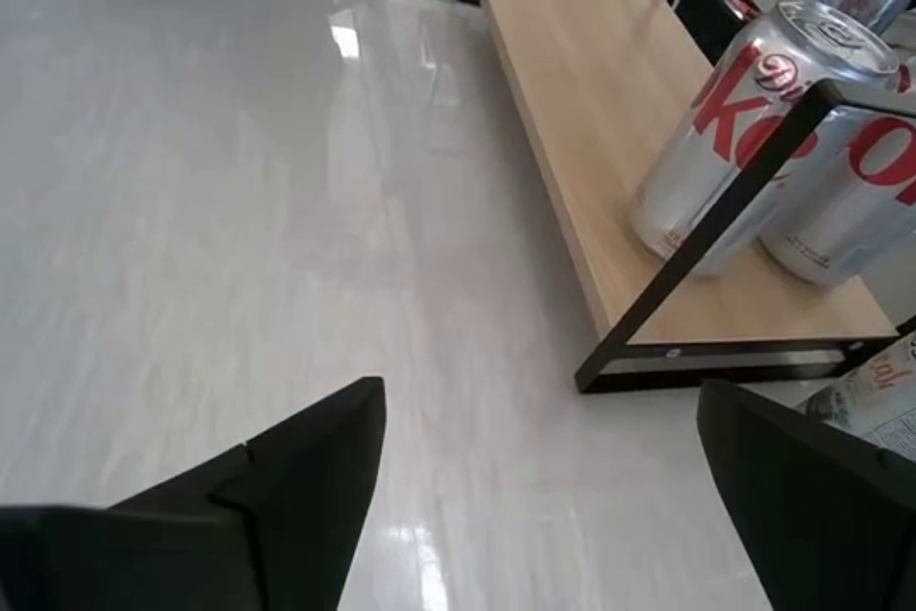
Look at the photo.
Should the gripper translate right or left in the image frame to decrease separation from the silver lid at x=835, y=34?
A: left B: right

B

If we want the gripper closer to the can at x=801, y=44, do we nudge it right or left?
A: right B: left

A

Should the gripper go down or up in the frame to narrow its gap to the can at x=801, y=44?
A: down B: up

B

